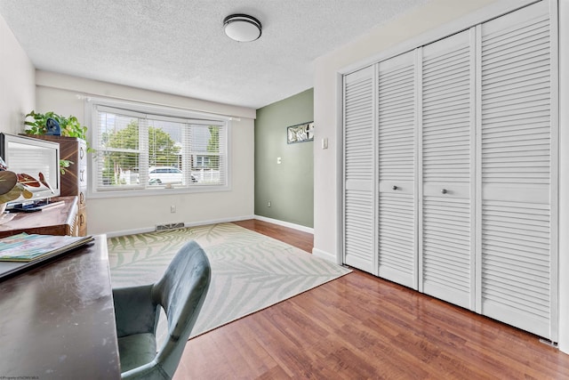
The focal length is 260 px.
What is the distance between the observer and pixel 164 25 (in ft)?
7.75

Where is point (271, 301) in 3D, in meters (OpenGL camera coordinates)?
(-0.11, -0.92, -2.13)

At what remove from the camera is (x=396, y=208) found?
239 cm

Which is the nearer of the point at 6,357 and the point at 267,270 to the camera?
the point at 6,357

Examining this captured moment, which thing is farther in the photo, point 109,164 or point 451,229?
point 109,164

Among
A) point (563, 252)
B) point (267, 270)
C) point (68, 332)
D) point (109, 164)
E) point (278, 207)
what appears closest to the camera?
point (68, 332)

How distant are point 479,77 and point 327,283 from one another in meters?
2.06

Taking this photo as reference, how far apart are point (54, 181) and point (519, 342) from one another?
11.9ft

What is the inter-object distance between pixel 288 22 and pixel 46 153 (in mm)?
2312

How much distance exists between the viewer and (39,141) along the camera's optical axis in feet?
6.25

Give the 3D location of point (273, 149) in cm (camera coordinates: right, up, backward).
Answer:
(-22, 80, -519)

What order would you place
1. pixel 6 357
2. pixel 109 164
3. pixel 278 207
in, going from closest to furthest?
pixel 6 357 → pixel 109 164 → pixel 278 207

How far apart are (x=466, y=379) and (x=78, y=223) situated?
3357 mm

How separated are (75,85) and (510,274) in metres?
5.24

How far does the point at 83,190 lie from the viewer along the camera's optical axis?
3.05 metres

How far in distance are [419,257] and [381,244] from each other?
37cm

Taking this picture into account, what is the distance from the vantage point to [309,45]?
2750 millimetres

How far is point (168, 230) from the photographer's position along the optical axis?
4543 mm

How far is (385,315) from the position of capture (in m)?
1.90

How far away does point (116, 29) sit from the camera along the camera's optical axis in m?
2.43

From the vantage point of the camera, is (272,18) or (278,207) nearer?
(272,18)

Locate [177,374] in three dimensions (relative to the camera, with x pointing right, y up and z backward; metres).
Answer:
(-0.56, -0.96, -1.34)

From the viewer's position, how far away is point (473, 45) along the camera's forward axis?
188cm
